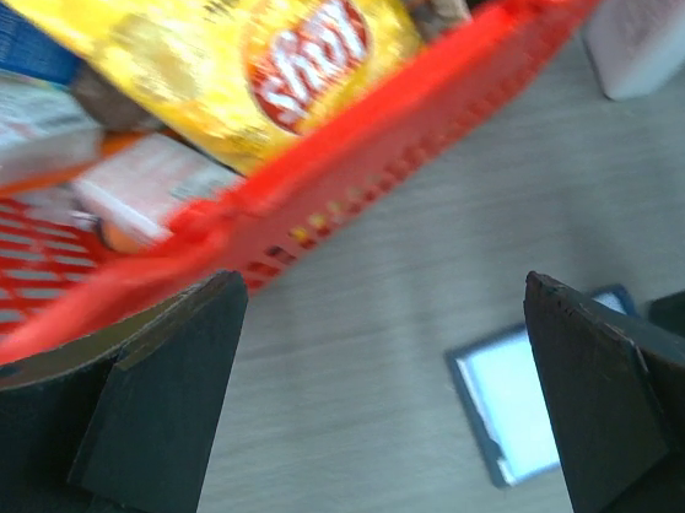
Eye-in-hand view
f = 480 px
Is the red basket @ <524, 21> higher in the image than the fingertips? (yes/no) yes
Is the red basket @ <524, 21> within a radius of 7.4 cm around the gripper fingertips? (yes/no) no
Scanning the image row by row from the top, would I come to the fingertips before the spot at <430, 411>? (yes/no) yes
